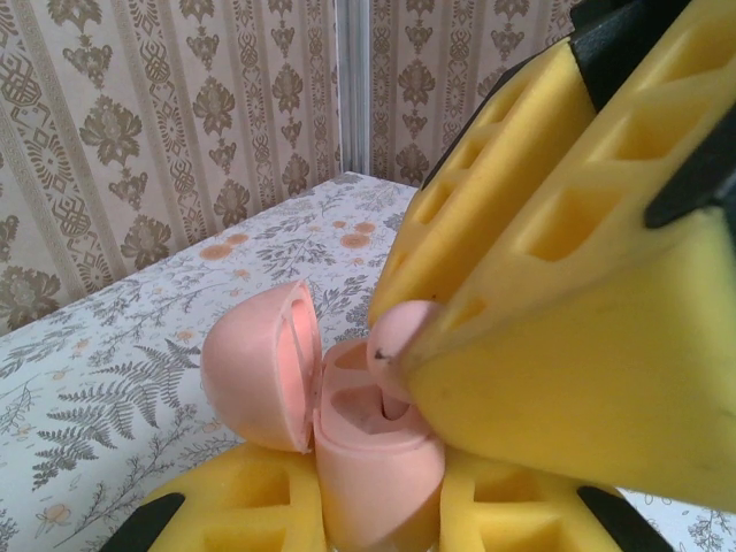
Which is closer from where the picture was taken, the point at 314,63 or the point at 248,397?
the point at 248,397

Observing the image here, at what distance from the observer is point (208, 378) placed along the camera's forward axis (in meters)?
0.07

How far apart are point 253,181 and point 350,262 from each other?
0.23 meters

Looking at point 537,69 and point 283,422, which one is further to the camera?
point 537,69

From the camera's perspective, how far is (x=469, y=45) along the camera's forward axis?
0.66 metres

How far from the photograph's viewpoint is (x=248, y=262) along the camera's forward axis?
0.56m

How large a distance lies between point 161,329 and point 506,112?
441 mm

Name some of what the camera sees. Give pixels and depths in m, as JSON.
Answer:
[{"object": "pink charging case", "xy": [374, 472], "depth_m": 0.060}, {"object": "lid", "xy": [259, 368], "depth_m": 0.060}]

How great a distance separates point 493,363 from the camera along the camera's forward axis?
0.05 metres

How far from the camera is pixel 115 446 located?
33.3 cm

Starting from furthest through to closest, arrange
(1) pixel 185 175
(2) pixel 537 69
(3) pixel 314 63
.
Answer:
(3) pixel 314 63
(1) pixel 185 175
(2) pixel 537 69

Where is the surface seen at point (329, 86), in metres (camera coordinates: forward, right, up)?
(0.763, -0.073, 0.325)

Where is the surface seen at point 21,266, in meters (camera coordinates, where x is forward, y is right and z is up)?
(0.446, -0.353, 0.011)

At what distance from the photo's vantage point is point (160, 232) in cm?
57.0

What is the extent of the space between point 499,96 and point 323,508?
8.3 cm

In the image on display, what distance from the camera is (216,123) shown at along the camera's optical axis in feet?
1.95

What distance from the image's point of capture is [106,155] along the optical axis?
486mm

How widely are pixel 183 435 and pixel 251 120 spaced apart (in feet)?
1.51
